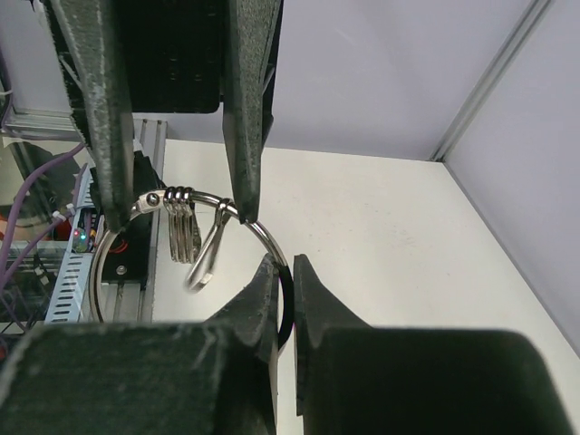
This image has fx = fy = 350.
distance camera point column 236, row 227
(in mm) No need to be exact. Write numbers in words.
Six hundred twenty-one millimetres
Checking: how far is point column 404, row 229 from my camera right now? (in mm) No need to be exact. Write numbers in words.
Seven hundred twenty-five millimetres
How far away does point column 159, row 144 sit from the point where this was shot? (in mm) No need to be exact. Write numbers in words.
Seven hundred twenty-three millimetres
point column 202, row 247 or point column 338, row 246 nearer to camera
Point column 202, row 247
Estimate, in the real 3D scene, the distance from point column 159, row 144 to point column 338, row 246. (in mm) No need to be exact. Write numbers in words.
Four hundred seventeen millimetres
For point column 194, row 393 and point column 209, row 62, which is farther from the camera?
Point column 209, row 62
